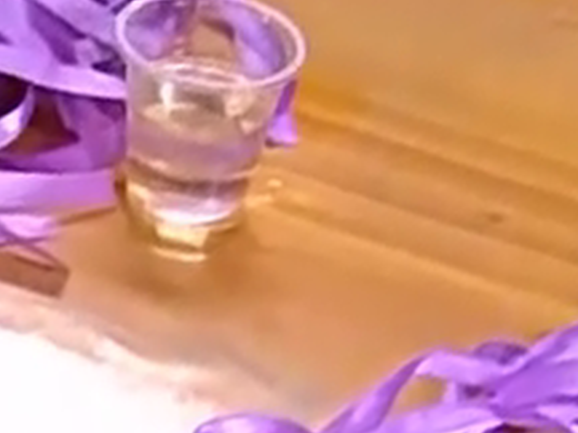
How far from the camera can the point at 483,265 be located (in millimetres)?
454

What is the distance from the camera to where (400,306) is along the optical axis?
43.3 cm

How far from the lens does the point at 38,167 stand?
0.433 m

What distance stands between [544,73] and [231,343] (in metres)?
0.205

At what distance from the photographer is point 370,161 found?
1.608 ft

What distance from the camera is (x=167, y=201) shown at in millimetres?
448

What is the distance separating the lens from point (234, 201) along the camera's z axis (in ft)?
1.484

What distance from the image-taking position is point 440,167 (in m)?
0.491

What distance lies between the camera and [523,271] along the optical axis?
45.6 centimetres

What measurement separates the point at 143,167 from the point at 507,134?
13.0 cm

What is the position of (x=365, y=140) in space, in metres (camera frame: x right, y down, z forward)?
(0.024, -0.024, 0.500)

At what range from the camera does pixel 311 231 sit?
17.71 inches

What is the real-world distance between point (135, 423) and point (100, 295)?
0.053 metres

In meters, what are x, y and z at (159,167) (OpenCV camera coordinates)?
(-0.037, -0.014, 0.448)

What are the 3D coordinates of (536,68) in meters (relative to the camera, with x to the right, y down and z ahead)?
(0.086, -0.052, 0.564)
